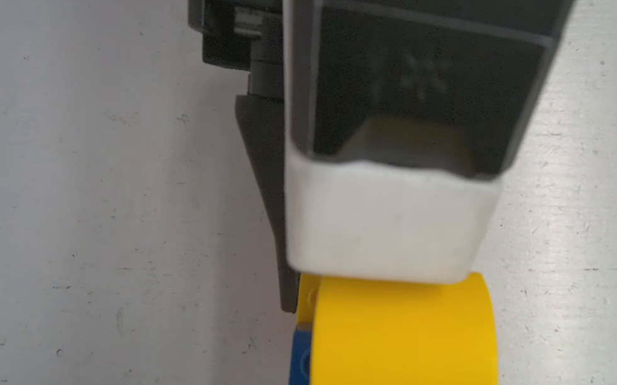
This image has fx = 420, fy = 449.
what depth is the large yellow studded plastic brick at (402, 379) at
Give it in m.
It's 0.071 m away.
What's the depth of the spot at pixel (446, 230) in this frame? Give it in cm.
Close to 6.2 cm.
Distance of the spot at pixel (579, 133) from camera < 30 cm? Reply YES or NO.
YES
